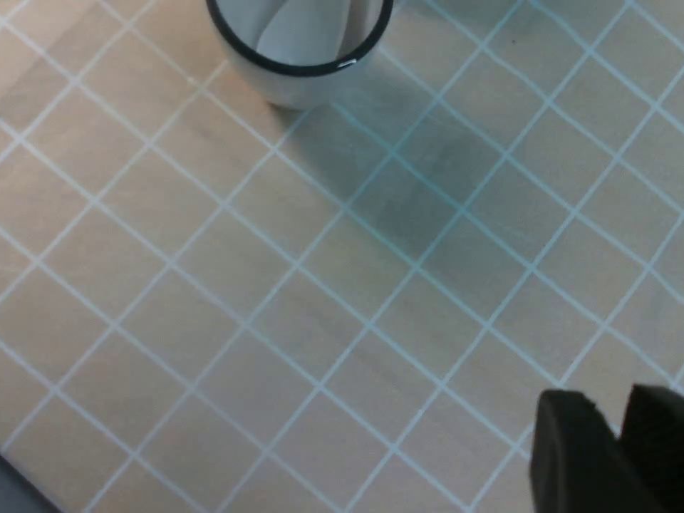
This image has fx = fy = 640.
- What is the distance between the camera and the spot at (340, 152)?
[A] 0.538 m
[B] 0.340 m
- B
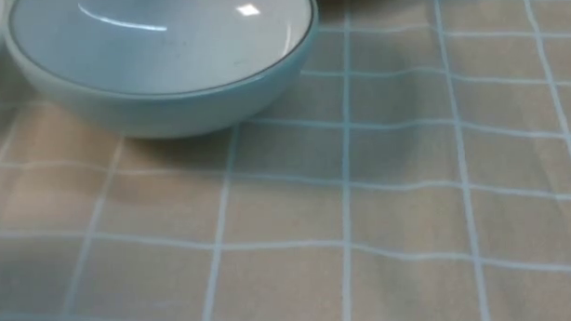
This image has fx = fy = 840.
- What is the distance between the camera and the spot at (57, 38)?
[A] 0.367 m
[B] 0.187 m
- A
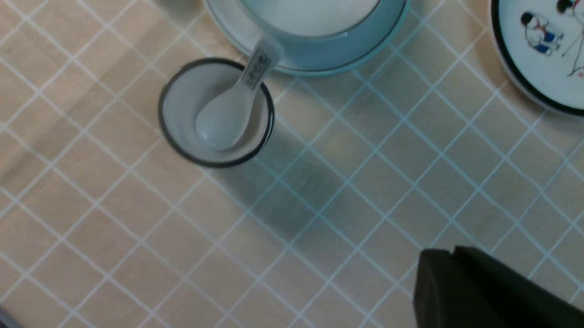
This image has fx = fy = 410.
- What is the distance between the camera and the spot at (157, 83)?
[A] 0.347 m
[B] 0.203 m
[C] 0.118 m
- A
